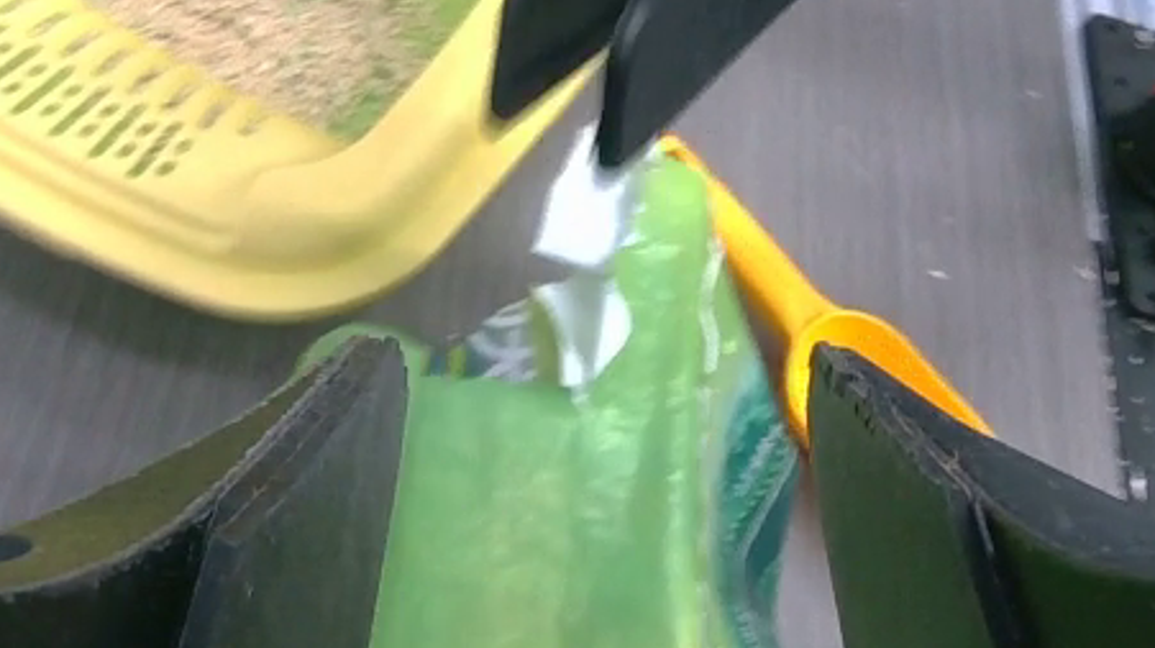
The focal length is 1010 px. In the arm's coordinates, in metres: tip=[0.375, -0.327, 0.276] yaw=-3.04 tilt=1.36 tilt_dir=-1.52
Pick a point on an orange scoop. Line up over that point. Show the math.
Orange scoop: at (797, 311)
Going straight down, the gripper lands at: (527, 469)
Error right in the image ≈ 0.136 m
Error up in the image ≈ 0.113 m
Image right, in the arm's axes = (cos(yaw), sin(yaw)) = (cos(-3.04), sin(-3.04)) = (-0.995, -0.101)
Image up, in the arm's axes = (-sin(yaw), cos(yaw)) = (0.101, -0.995)
Move = error right × image right + error up × image up = 0.136 × (-0.995, -0.101) + 0.113 × (0.101, -0.995) = (-0.124, -0.126) m
Goal = tip + move = (0.375, -0.327) + (-0.124, -0.126) = (0.251, -0.453) m
Distance to move = √((-0.124)² + (-0.126)²) = 0.177 m
Lined up before the move (within 0.02 m)? 0.177 ≥ 0.02, so no
